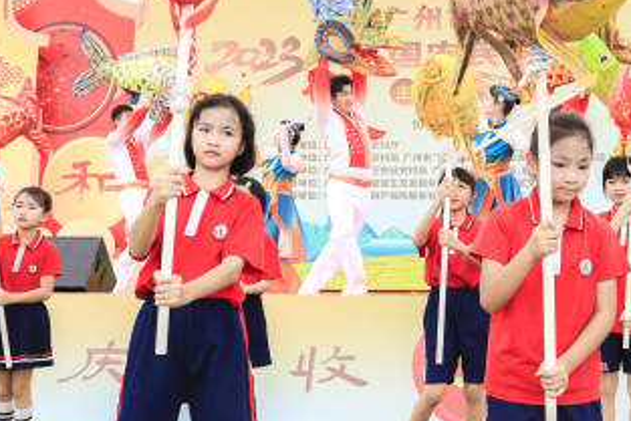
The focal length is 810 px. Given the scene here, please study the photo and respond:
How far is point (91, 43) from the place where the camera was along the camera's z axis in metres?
8.14

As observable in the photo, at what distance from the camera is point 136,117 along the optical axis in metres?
7.61

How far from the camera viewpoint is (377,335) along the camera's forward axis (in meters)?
4.16

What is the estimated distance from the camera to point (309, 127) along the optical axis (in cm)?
848

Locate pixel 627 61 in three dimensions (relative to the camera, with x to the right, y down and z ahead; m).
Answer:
(1.25, -0.59, 3.08)

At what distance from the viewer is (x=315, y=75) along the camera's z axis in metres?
5.59

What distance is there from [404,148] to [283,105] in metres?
1.33

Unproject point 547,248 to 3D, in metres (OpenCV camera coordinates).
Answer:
(0.54, 0.09, 1.86)

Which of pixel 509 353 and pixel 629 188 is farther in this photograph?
pixel 629 188

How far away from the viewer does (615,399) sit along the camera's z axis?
3.71 meters

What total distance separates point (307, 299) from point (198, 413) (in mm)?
2027

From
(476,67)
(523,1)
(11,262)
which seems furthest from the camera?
(476,67)

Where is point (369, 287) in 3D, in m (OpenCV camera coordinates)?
(0.54, 0.74, 7.97)

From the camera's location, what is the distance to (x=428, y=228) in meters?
3.70

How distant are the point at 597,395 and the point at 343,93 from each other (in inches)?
146

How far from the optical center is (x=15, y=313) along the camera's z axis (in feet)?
13.1

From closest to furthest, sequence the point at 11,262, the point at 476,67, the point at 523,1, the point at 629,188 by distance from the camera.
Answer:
the point at 523,1, the point at 629,188, the point at 11,262, the point at 476,67

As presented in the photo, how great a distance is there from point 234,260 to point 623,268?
41.4 inches

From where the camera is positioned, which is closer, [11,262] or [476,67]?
[11,262]

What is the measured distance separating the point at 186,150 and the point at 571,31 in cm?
139

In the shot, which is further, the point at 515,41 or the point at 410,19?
the point at 410,19

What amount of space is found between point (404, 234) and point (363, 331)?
4160mm

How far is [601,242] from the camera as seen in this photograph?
2.08 meters
